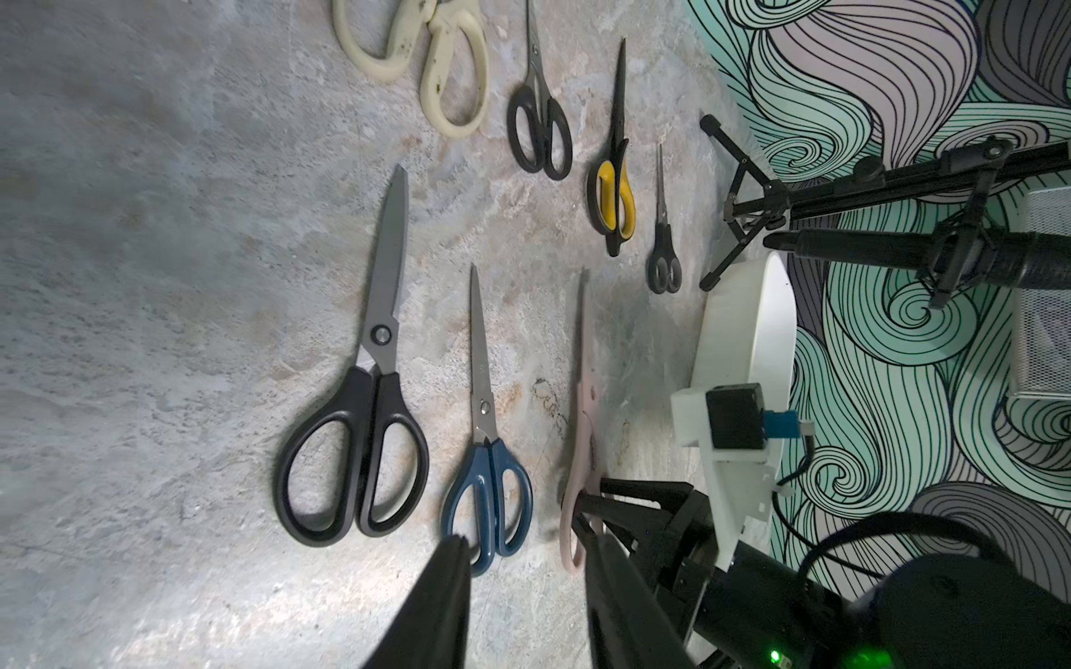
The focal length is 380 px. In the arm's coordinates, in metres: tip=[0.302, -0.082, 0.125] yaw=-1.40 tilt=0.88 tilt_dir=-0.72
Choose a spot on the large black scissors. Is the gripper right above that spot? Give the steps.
Large black scissors: pixel (366, 405)
Where the gripper would land: (369, 464)
Gap right in the picture ≈ -0.001 m
Gap up in the picture ≈ 0.025 m
Picture right, in the arm's axes = (cos(yaw), sin(yaw)) = (cos(-1.40), sin(-1.40)) = (0.170, -0.985)
Picture up, in the arm's axes = (-sin(yaw), cos(yaw)) = (0.985, 0.170)
Move = gap right * picture right + gap up * picture up = -0.001 * (0.170, -0.985) + 0.025 * (0.985, 0.170) = (0.024, 0.005) m
Goal = tip + move = (0.302, -0.082) + (0.024, 0.005) = (0.326, -0.077) m
Distance to move = sqrt(0.024^2 + 0.005^2) = 0.025 m
Lined up (within 0.02 m)? 0.025 >= 0.02, so no
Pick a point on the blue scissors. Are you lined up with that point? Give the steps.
Blue scissors: pixel (488, 461)
Where the gripper would land: (369, 464)
Gap right in the picture ≈ 0.073 m
Gap up in the picture ≈ -0.013 m
Picture right, in the arm's axes = (cos(yaw), sin(yaw)) = (cos(-1.40), sin(-1.40)) = (0.170, -0.985)
Picture up, in the arm's axes = (-sin(yaw), cos(yaw)) = (0.985, 0.170)
Move = gap right * picture right + gap up * picture up = 0.073 * (0.170, -0.985) + (-0.013) * (0.985, 0.170) = (0.000, -0.074) m
Goal = tip + move = (0.302, -0.082) + (0.000, -0.074) = (0.302, -0.156) m
Distance to move = sqrt(0.000^2 + (-0.074)^2) = 0.074 m
Lined up (within 0.02 m)? 0.074 >= 0.02, so no
